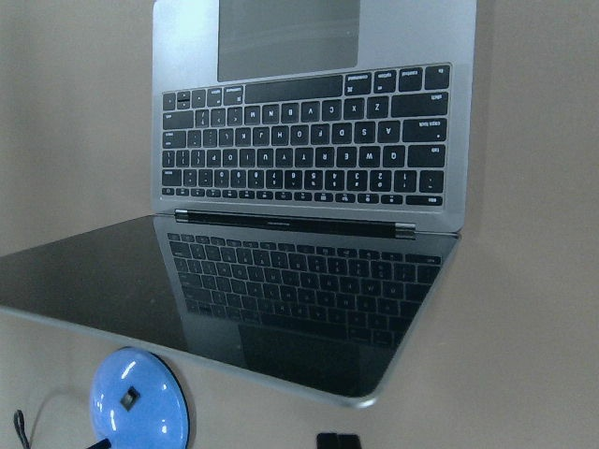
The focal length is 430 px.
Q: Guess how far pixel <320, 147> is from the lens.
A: The distance between the lens and pixel <320, 147> is 35.3 cm.
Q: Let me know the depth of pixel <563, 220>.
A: From the viewpoint of this photo, pixel <563, 220> is 28.5 cm away.
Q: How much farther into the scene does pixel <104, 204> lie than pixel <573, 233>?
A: With pixel <573, 233> set to zero depth, pixel <104, 204> sits at 20.4 cm.
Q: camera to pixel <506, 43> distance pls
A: The distance from the camera to pixel <506, 43> is 29.5 cm.
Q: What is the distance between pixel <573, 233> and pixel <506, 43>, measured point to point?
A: Measured point to point, pixel <573, 233> and pixel <506, 43> are 13.6 cm apart.
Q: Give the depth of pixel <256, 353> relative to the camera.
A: In camera coordinates, pixel <256, 353> has a depth of 16.8 cm.
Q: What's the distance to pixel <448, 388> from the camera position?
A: The picture puts pixel <448, 388> at a depth of 32.5 cm.
